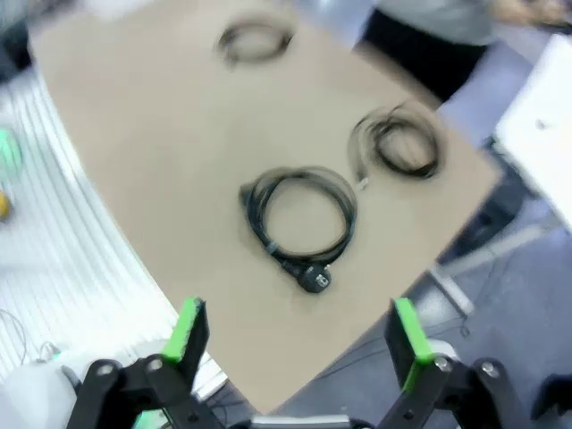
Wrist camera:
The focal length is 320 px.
Guess how far pixel x=288, y=71 is from the lens.
A. 36.5 in
B. 22.9 in
C. 14.3 in
B
depth from camera for pixel x=332, y=303
A. 31.3 in
B. 17.0 in
C. 57.7 in
B
Which is further into the scene, pixel x=24, y=135 or pixel x=536, y=208?
A. pixel x=24, y=135
B. pixel x=536, y=208
B
I wonder if pixel x=168, y=42 is further away from the camera than pixel x=496, y=406.
A. Yes
B. No
A
Estimate the true distance between pixel x=496, y=406 and pixel x=536, y=208.
A. 50.5 in
B. 79.9 in
B
For this image, determine the depth of pixel x=321, y=303.
A. 36.1 in
B. 17.0 in
C. 11.6 in
D. 24.8 in
B
